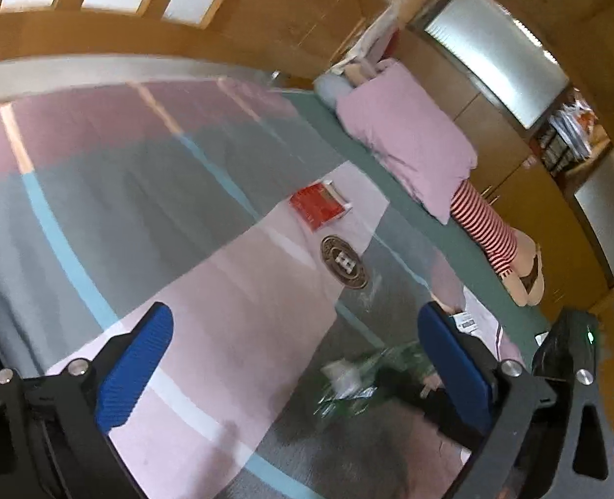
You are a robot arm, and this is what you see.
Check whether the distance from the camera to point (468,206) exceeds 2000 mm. No
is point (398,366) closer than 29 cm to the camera Yes
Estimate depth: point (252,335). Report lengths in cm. 24 cm
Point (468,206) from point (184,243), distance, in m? 1.03 m
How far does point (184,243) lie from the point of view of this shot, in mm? 253 mm
